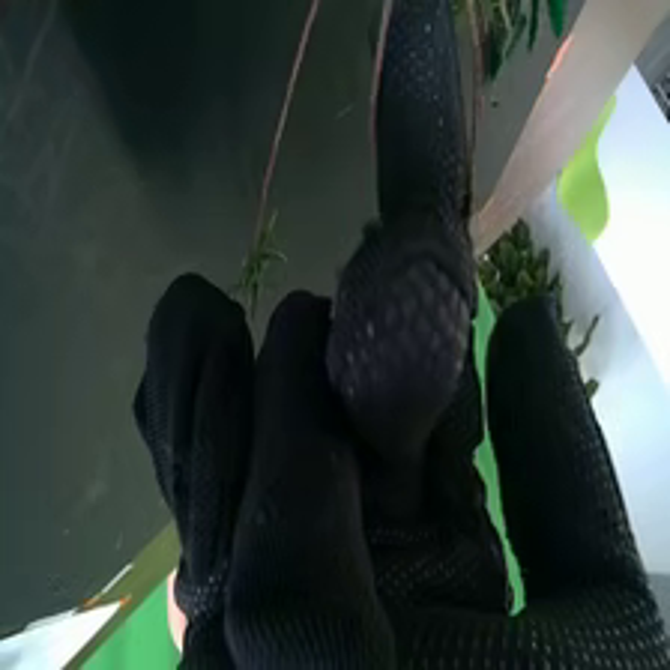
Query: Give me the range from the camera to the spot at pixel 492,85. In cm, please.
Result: 19.7
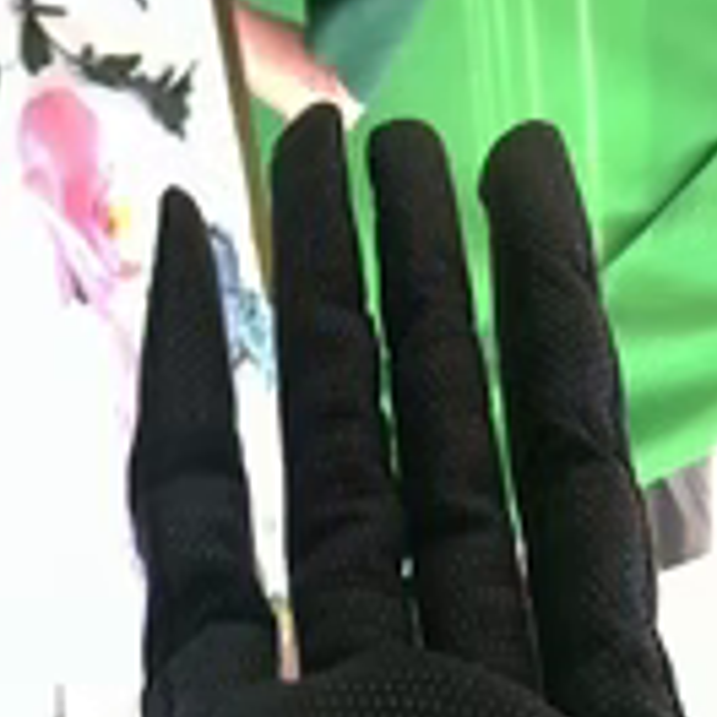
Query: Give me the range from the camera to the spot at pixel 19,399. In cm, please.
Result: 20.9
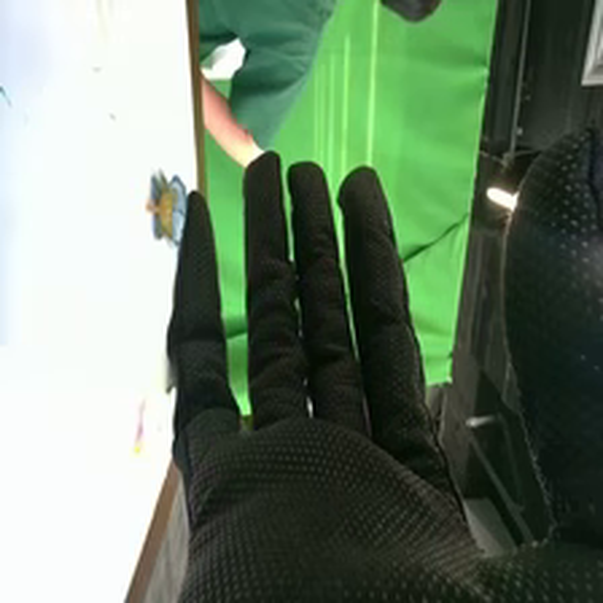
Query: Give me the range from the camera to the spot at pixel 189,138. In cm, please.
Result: 41.6
